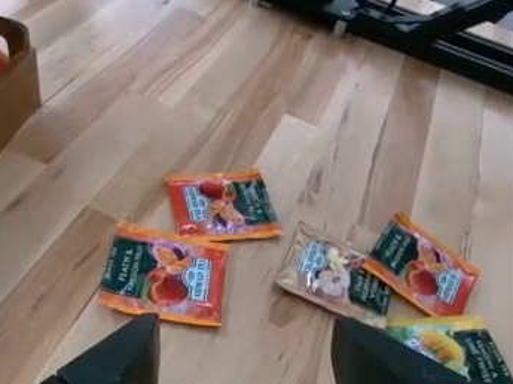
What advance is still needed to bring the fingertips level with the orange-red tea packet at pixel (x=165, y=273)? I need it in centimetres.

18.7 centimetres

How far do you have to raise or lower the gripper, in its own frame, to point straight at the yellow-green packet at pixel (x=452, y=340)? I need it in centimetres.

Down by 10.2 centimetres

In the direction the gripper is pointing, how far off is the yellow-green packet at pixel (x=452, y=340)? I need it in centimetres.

17.9 centimetres

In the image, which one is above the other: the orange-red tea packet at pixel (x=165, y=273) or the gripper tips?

The orange-red tea packet at pixel (x=165, y=273)

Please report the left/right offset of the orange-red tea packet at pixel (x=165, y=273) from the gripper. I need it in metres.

Left by 0.041 metres

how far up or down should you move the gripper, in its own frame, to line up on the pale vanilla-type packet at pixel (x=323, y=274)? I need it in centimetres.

Down by 6.7 centimetres

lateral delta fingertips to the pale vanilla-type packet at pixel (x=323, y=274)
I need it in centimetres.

Right by 6.4 centimetres

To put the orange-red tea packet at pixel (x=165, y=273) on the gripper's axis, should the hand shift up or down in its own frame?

Down

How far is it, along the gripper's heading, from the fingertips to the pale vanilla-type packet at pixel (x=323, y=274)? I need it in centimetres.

20.6 centimetres

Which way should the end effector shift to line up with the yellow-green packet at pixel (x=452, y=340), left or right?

Right

